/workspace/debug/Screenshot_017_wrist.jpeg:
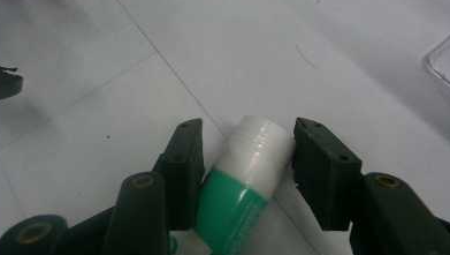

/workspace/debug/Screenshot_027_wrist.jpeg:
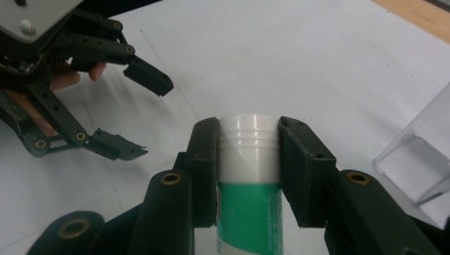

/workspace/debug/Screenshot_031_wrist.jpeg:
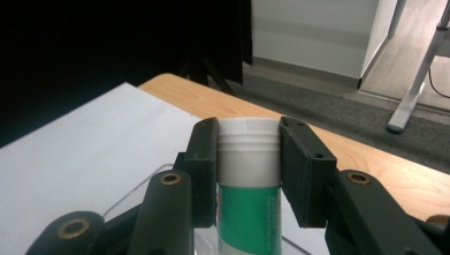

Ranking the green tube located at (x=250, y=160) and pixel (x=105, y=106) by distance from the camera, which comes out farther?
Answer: Pixel (x=105, y=106)
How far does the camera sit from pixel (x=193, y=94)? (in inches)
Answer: Roughly 19.3 inches
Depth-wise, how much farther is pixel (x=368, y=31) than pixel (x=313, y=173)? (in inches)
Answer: Roughly 49.5 inches
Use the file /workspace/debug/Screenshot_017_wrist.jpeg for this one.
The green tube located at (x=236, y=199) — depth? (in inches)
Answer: Roughly 3.3 inches
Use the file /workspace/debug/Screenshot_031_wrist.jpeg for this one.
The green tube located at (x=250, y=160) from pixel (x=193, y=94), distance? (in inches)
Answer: Roughly 16.2 inches
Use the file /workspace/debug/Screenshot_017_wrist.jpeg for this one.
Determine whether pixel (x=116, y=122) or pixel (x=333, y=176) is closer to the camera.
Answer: Pixel (x=333, y=176)
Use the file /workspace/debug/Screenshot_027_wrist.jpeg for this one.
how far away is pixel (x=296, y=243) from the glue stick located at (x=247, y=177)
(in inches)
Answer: Roughly 4.7 inches
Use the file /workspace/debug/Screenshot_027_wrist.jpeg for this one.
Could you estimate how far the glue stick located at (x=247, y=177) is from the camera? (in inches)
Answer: Roughly 3.5 inches
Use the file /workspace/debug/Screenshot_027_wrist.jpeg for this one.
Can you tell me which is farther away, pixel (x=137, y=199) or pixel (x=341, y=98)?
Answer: Pixel (x=341, y=98)
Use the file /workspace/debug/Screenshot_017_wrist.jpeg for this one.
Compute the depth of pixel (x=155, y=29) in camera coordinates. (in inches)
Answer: Roughly 5.4 inches
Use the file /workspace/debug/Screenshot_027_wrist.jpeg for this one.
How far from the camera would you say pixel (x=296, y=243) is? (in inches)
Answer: Roughly 7.0 inches
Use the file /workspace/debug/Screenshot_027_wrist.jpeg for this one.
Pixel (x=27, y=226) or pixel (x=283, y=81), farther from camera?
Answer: Pixel (x=283, y=81)
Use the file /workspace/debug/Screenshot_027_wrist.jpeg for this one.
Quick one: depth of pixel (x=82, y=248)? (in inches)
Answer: Roughly 2.1 inches
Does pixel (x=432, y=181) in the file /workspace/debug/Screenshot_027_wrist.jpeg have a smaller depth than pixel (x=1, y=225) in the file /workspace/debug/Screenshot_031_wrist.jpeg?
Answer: Yep
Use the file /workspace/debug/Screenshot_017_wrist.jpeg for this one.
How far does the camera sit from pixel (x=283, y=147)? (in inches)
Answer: Roughly 3.6 inches
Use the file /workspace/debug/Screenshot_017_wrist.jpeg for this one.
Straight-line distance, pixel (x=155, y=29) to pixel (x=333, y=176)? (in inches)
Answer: Roughly 4.6 inches
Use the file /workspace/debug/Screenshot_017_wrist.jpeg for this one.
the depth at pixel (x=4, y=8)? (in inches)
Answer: Roughly 5.6 inches
